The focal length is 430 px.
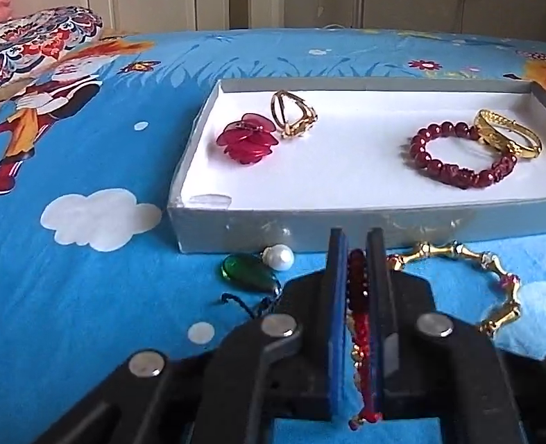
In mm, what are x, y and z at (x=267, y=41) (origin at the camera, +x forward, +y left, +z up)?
(498, 12, 220)

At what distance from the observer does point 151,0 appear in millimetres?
884

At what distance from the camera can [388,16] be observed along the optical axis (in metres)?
0.82

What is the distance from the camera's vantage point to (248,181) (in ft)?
0.93

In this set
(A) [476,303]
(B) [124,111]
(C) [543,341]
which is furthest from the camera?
(B) [124,111]

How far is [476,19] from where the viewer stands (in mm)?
772

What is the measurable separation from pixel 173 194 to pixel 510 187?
218 millimetres

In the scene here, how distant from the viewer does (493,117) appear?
315 millimetres

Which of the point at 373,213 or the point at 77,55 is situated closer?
the point at 373,213

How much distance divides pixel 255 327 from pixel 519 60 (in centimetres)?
55.1

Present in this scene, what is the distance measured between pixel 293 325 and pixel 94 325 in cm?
16.3

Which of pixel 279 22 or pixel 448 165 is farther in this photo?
pixel 279 22

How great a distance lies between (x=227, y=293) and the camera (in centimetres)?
21.4

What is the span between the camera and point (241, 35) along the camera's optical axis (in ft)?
1.67

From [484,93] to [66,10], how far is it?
0.81 meters

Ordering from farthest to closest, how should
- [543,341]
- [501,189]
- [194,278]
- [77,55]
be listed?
[77,55] > [501,189] > [194,278] > [543,341]

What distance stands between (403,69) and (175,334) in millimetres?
375

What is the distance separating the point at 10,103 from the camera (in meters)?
0.40

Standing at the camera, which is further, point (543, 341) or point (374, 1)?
point (374, 1)

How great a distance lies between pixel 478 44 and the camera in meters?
0.51

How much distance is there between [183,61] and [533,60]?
1.481ft

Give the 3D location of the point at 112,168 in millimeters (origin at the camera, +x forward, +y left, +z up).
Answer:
(306, 122, 35)

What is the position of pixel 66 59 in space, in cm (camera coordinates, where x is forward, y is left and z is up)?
(48.6, 28.0, 19.3)
